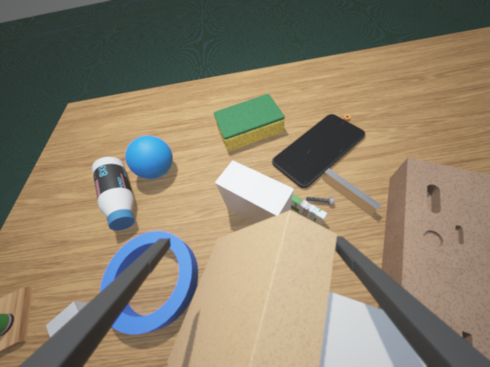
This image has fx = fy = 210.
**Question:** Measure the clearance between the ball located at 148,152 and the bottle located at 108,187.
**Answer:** 1.3 centimetres

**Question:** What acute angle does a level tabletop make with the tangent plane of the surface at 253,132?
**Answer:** 89°

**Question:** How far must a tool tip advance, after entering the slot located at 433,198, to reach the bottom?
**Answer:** 1.5 centimetres

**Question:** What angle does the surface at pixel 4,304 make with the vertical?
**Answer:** 90°

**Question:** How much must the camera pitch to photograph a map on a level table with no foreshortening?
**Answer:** 32°

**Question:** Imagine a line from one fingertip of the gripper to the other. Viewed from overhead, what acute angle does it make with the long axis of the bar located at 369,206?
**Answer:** 50°

